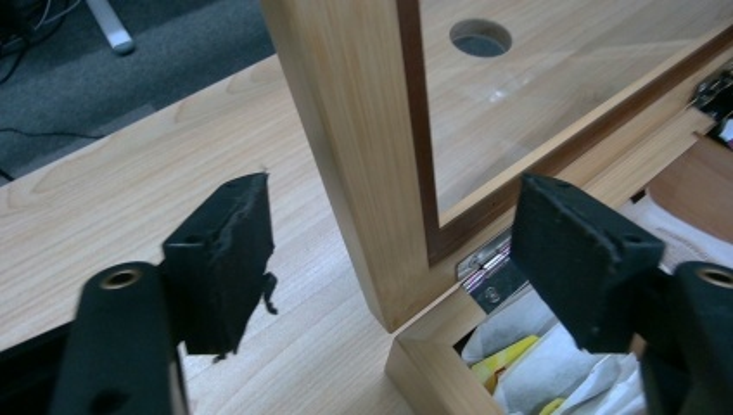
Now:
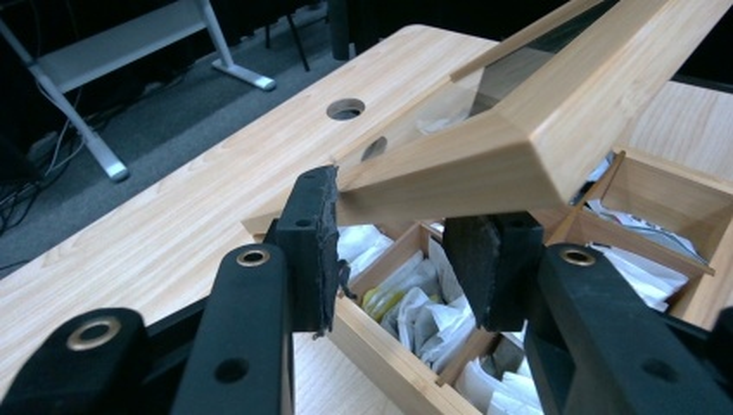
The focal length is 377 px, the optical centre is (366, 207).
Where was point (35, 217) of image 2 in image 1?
[22, 77]
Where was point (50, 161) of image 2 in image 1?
[42, 13]
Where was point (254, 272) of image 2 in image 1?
on the gripper
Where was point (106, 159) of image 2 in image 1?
[108, 24]
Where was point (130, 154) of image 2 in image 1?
[137, 23]
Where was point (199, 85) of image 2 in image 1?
out of view
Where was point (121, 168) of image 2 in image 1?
[126, 39]
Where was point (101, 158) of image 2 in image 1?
[102, 20]
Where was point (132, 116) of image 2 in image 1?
out of view
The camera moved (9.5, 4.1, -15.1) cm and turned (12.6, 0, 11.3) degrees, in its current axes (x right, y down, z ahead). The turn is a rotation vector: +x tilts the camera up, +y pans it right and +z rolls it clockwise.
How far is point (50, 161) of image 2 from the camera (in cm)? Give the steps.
In image 1: (42, 13)
Lens distortion: small
Corrected for the turn = (42, 13) rotated by (-12.6, 0, -11.3) degrees = (41, 169)
Disparity in x = 41 - 50 = -9 px, too small to triangulate
Depth by eye ≈ 160.8 cm
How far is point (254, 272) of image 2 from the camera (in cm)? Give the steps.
In image 1: it moves with the camera, so can't triangulate
Depth by eye ≈ 6.9 cm
